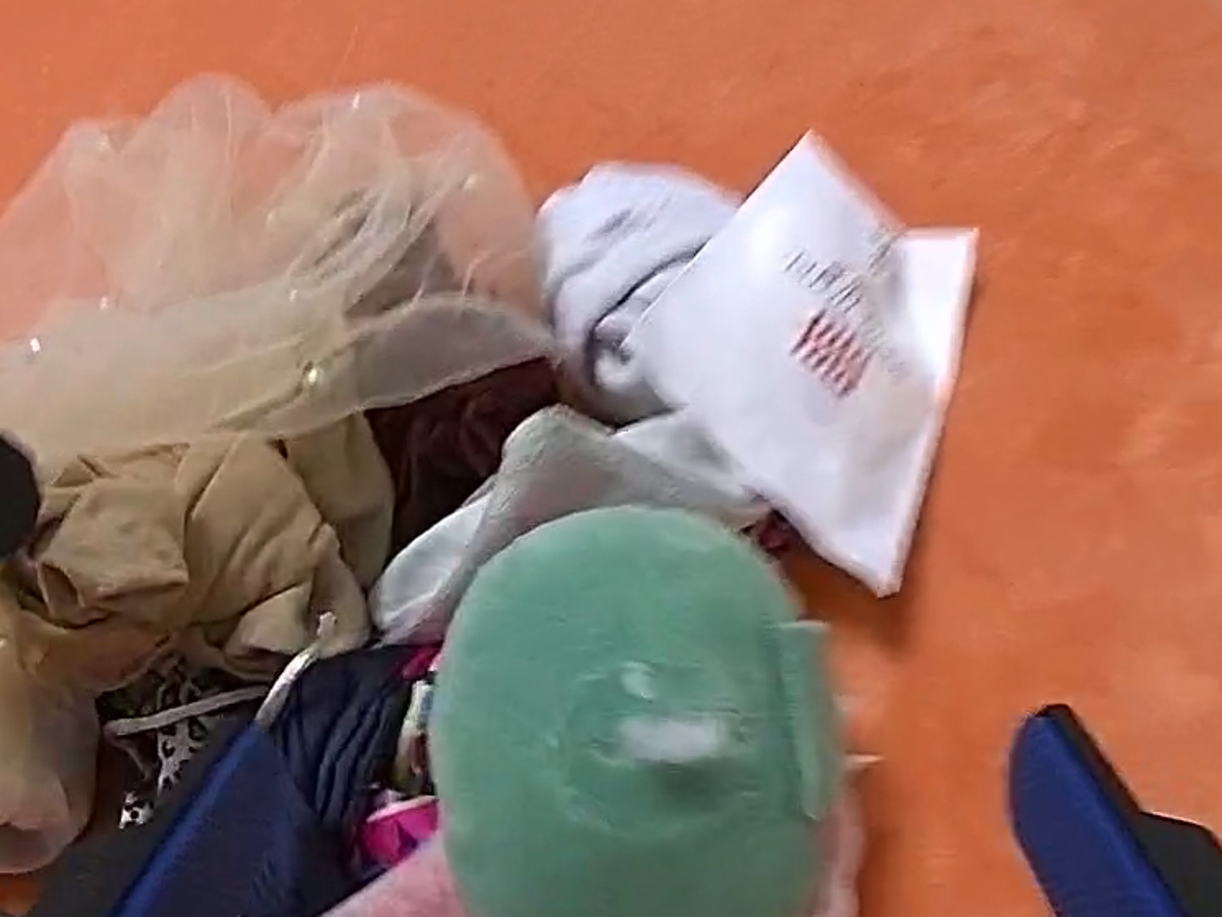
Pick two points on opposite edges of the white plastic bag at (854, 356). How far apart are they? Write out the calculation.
Physical size ≈ 6.6 cm
Opposite edges: (718, 231), (939, 433)
Size in pixels = √((939 − 718)² + (433 − 231)²) = 299 px
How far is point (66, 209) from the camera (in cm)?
20.4
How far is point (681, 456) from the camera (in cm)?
18.0
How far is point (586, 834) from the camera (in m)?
0.12
